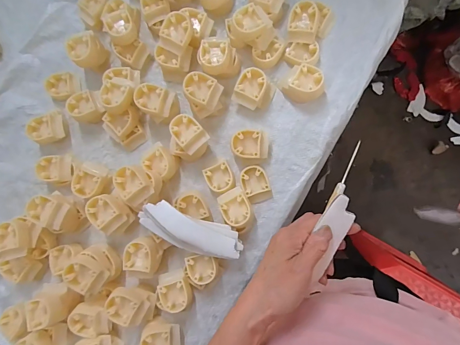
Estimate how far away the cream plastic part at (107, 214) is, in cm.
49.2
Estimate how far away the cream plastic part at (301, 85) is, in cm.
47.8
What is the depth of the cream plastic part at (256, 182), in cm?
48.7
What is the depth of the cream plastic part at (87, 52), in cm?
52.8
